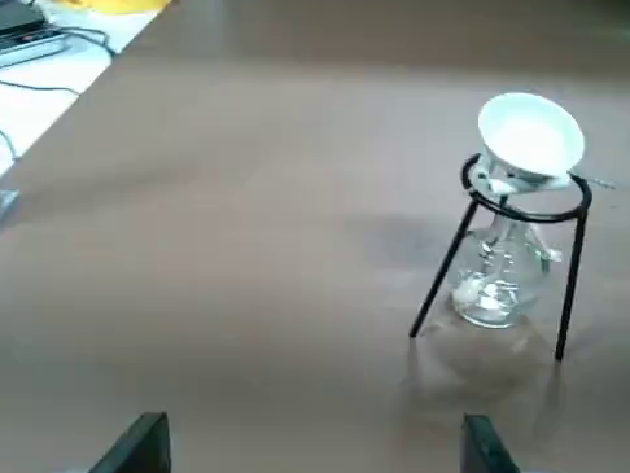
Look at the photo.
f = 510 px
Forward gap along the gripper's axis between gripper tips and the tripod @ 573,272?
Approx. 7.6 in.
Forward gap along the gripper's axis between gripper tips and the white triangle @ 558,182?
Approx. 6.1 in.
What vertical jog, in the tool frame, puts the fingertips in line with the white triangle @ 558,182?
For the arm to point straight at the white triangle @ 558,182, its up/down shift in the gripper's frame is 3.0 in up.
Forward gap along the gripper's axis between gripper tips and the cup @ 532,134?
Approx. 6.6 in.
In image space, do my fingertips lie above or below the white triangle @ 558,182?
In the image, the fingertips are below the white triangle @ 558,182.
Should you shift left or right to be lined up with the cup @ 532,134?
From what I can see, right.
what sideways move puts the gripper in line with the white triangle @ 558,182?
5.2 in to the right to line up with the white triangle @ 558,182.
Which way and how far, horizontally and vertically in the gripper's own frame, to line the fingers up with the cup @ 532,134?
Aligning the claw with the cup @ 532,134 in the gripper's own frame takes 4.7 in to the right and 4.2 in up.
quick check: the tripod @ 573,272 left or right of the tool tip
Confirmed: right.
